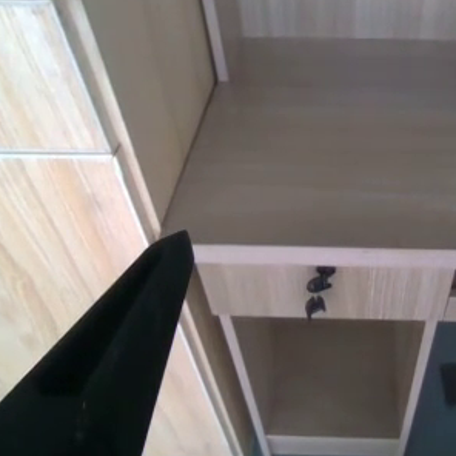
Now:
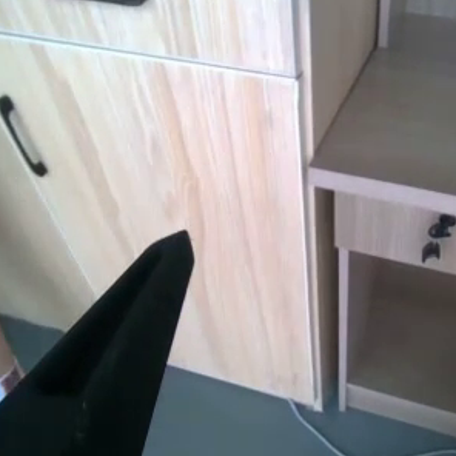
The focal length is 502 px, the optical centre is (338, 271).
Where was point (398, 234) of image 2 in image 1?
[277, 294]
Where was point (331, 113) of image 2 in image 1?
[175, 170]
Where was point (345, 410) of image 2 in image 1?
out of view
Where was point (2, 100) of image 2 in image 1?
out of view
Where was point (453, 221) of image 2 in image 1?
[331, 270]
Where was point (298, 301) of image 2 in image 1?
[187, 375]
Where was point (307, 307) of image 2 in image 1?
[199, 379]
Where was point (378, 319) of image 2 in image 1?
[286, 357]
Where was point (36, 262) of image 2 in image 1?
out of view
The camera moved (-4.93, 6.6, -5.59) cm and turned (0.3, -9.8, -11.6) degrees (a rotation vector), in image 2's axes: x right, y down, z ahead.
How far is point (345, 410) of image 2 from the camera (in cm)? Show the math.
Same point in image 1: out of view, so can't triangulate
Depth: about 104.9 cm
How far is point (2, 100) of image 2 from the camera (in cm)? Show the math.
Same point in image 1: out of view, so can't triangulate
Depth: about 60.0 cm
